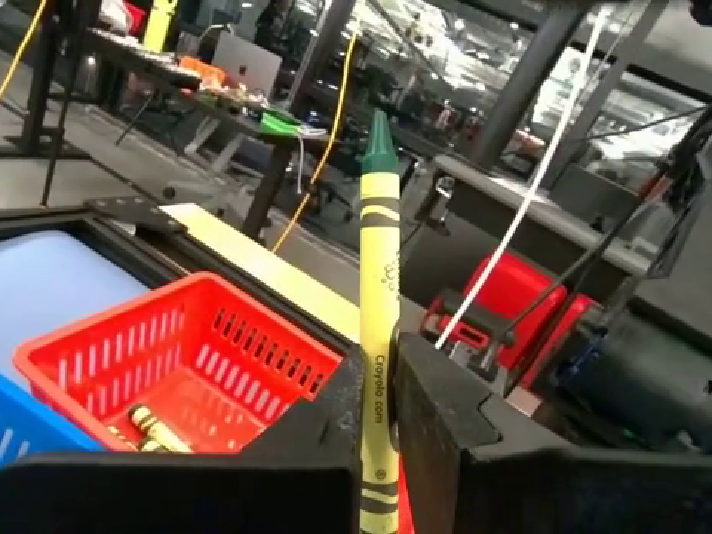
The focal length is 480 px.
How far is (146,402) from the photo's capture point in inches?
9.03

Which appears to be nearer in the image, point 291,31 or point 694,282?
point 694,282

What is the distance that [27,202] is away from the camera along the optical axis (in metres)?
1.896

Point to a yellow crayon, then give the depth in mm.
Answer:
[376,282], 99 mm

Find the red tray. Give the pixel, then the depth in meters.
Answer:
(195, 370), 0.260 meters

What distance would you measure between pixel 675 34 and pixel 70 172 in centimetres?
319.6

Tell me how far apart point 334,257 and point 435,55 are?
1.489 m

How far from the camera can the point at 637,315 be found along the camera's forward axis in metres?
0.256

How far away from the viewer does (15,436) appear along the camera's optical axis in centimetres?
14.5

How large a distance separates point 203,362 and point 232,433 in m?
0.044

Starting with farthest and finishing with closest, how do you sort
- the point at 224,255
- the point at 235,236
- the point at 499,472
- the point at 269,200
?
the point at 269,200
the point at 235,236
the point at 224,255
the point at 499,472

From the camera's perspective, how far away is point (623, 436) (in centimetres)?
25.2

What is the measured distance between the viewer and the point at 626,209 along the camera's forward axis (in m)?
0.665

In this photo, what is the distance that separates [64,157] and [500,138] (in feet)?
8.313

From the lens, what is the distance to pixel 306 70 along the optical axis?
3124 mm

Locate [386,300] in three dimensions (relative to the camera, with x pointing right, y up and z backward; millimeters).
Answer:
(6, -7, -99)

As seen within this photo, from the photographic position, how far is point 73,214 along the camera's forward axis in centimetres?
34.3

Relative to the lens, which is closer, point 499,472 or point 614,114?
point 499,472

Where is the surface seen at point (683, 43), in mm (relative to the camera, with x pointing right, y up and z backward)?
(1677, 1151, -2612)
